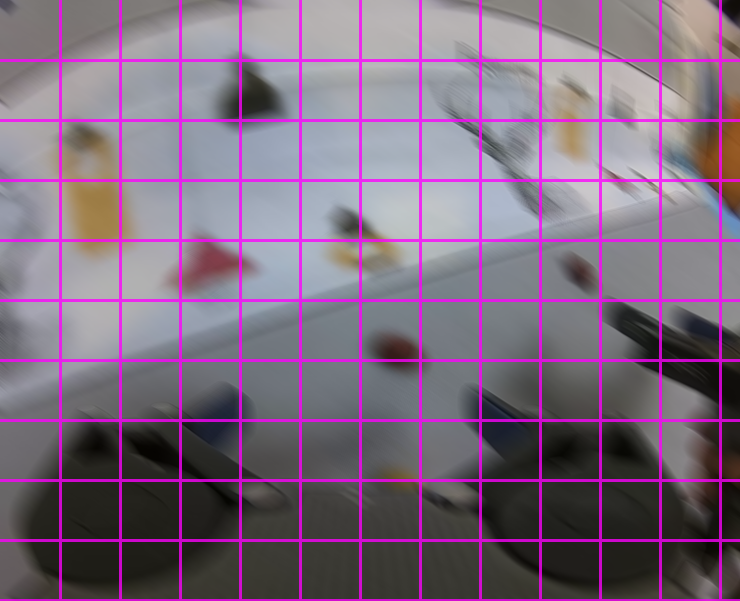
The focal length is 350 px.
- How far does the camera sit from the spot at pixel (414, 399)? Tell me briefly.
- Somewhere near 0.228 metres.
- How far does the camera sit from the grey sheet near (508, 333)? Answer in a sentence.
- I'd say 0.261 metres.
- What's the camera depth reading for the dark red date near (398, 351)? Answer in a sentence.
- Its depth is about 0.233 metres.
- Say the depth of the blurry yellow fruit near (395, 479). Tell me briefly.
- Close to 0.188 metres.
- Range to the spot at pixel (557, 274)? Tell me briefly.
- Depth: 0.303 metres.
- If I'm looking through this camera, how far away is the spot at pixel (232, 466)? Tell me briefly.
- 0.068 metres or so.
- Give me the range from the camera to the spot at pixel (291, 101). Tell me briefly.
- About 0.268 metres from the camera.
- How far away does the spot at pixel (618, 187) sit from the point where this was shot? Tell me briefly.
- Close to 0.418 metres.
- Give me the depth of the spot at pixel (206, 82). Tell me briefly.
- Around 0.228 metres.
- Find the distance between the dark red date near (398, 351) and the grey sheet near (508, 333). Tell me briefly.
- Close to 0.099 metres.
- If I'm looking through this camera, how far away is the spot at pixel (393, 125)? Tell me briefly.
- Roughly 0.315 metres.
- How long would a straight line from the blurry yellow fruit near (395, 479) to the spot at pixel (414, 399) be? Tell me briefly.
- About 0.059 metres, straight-line.
